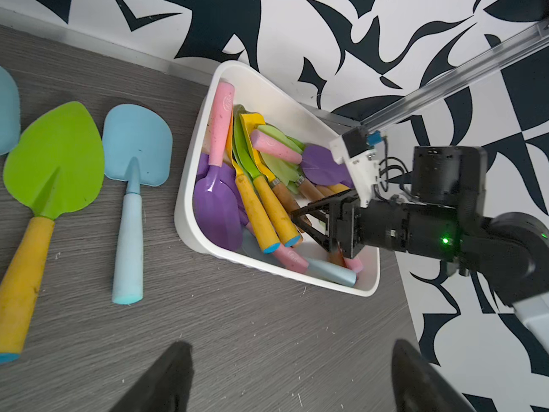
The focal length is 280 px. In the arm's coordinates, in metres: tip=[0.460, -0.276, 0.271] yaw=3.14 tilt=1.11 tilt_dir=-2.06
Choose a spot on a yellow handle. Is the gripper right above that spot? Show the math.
Yellow handle: at (18, 297)
Spot straight below the gripper: (101, 349)
Gap right in the picture ≈ -0.070 m
Gap up in the picture ≈ 0.034 m
Picture right, in the arm's axes = (cos(yaw), sin(yaw)) = (cos(3.14), sin(3.14)) = (-1.000, 0.002)
Picture up, in the arm's axes = (-sin(yaw), cos(yaw)) = (-0.002, -1.000)
Move = gap right × picture right + gap up × picture up = -0.070 × (-1.000, 0.002) + 0.034 × (-0.002, -1.000) = (0.070, -0.034) m
Goal = tip + move = (0.460, -0.276) + (0.070, -0.034) = (0.530, -0.310) m
Length of the move = √(0.070² + (-0.034)²) = 0.078 m
Lined up (within 0.02 m)? 0.078 ≥ 0.02, so no
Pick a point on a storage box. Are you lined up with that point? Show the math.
Storage box: at (189, 200)
Spot straight below the gripper: (101, 349)
Gap right in the picture ≈ 0.029 m
Gap up in the picture ≈ 0.123 m
Picture right, in the arm's axes = (cos(yaw), sin(yaw)) = (cos(3.14), sin(3.14)) = (-1.000, 0.002)
Picture up, in the arm's axes = (-sin(yaw), cos(yaw)) = (-0.002, -1.000)
Move = gap right × picture right + gap up × picture up = 0.029 × (-1.000, 0.002) + 0.123 × (-0.002, -1.000) = (-0.029, -0.123) m
Goal = tip + move = (0.460, -0.276) + (-0.029, -0.123) = (0.431, -0.399) m
Length of the move = √((-0.029)² + (-0.123)²) = 0.126 m
Lined up (within 0.02 m)? 0.126 ≥ 0.02, so no
